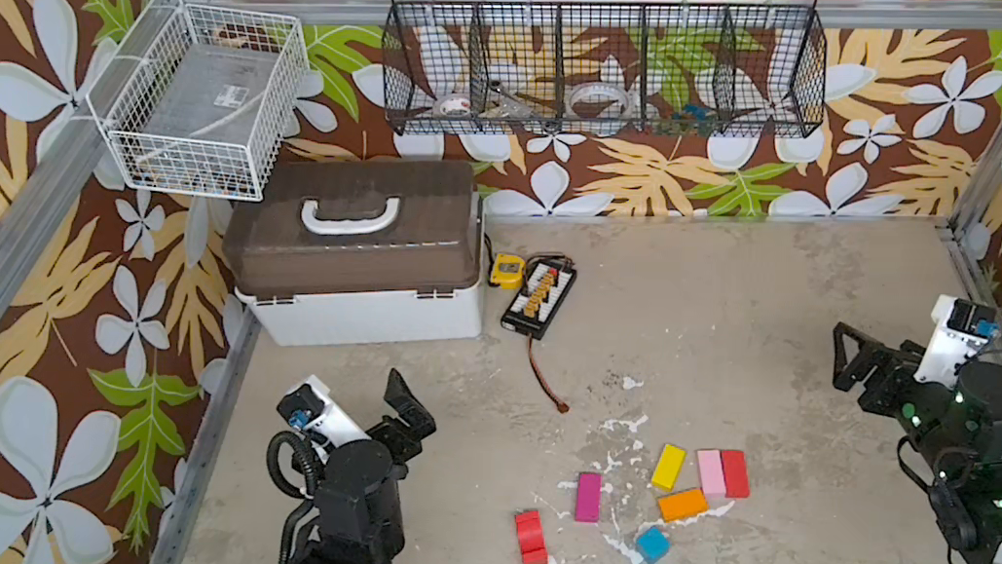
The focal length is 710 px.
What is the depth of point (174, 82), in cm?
89.1
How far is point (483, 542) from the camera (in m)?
0.886
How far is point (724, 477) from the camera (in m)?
0.924
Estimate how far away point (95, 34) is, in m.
0.796
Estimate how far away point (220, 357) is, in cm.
108.6
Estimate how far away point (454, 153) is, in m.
1.158
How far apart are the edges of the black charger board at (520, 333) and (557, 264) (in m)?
0.131
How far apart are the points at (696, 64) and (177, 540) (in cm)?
94.3
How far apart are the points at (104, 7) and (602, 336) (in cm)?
74.5
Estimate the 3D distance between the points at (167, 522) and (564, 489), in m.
0.531
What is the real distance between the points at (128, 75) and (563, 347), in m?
0.642
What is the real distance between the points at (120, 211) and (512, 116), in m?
0.486
